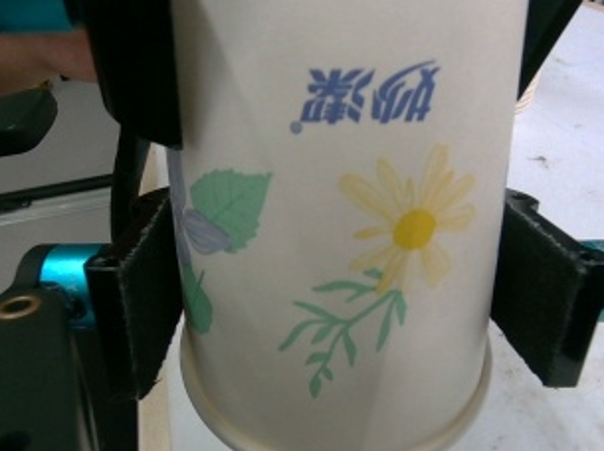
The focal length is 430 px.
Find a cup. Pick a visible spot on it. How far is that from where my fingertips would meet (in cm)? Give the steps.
Where the fingertips would meet: at (328, 261), depth: about 11.2 cm
Cup: at (341, 198), depth: about 6.7 cm
Forward = object depth - fingertip depth = 6.7 - 11.2 = -4.5 cm
Right of the fingertips: about -0.2 cm
Down from the fingertips: about -1.2 cm
Distance = sqrt(forward^2 + right^2 + down^2) = sqrt((-4.5)^2 + (-0.2)^2 + (-1.2)^2) = 4.7 cm
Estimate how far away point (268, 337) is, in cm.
7.8
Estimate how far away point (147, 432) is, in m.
0.181
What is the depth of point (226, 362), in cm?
8.5
